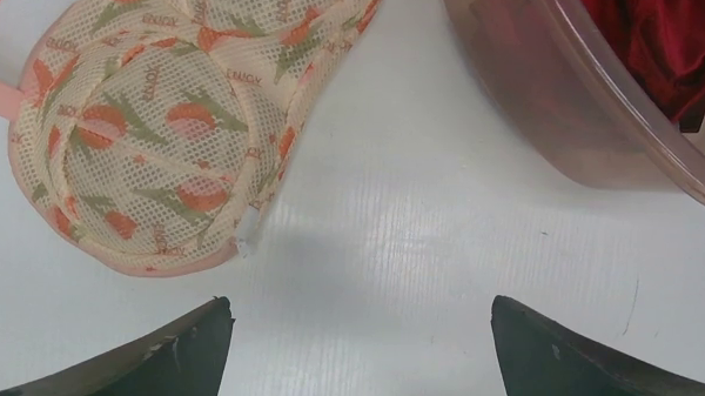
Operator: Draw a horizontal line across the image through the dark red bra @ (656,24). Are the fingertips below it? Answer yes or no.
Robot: yes
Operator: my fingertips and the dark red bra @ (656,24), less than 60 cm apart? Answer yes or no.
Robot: yes
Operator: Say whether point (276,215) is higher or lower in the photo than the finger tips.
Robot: higher
